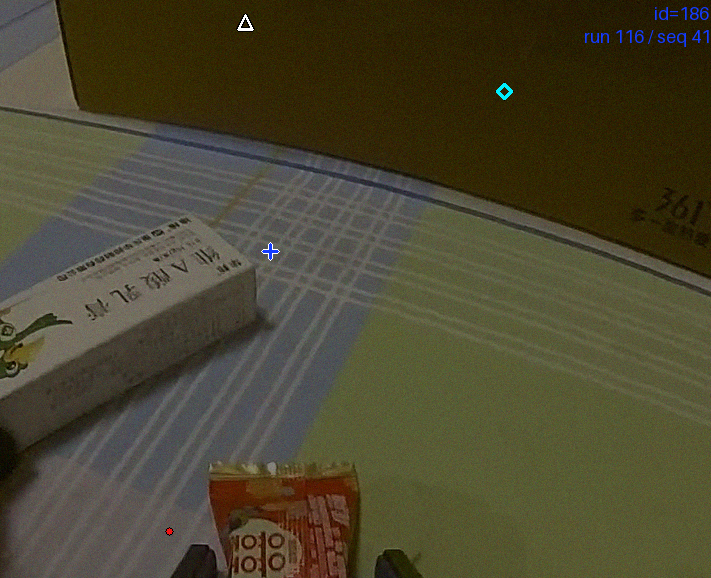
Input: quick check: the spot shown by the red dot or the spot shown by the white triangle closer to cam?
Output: spot shown by the red dot
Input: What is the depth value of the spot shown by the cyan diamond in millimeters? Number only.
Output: 258
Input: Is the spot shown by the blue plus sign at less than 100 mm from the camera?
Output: no
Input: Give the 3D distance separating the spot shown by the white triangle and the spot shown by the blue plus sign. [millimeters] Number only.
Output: 105
